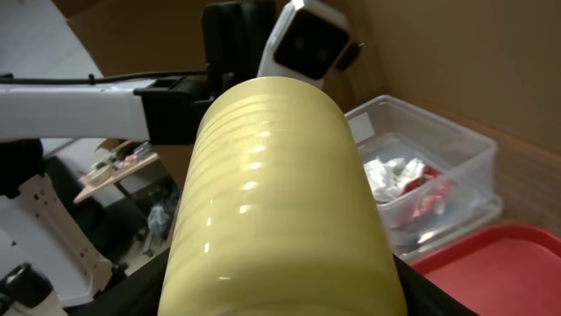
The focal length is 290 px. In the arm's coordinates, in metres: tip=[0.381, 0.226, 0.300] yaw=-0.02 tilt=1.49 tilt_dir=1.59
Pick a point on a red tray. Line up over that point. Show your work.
Red tray: pixel (495, 270)
Going straight down, the gripper lands at: (276, 261)
Gap right in the image ~ 0.154 m
Gap up in the image ~ 0.168 m (measured in the arm's xy plane; from this camera angle, the point appears below the landing spot)
Image right, in the arm's axes = (cos(yaw), sin(yaw)) = (cos(-0.02), sin(-0.02)) = (1.000, -0.020)
Image up, in the arm's axes = (-sin(yaw), cos(yaw)) = (0.020, 1.000)
Move = gap right * image right + gap up * image up = 0.154 * (1.000, -0.020) + 0.168 * (0.020, 1.000) = (0.157, 0.165) m
New position = tip + move = (0.381, 0.226) + (0.157, 0.165) = (0.538, 0.391) m
Distance to move = sqrt(0.157**2 + 0.165**2) = 0.228 m
Lined up before the move (within 0.02 m)? 0.228 >= 0.02, so no
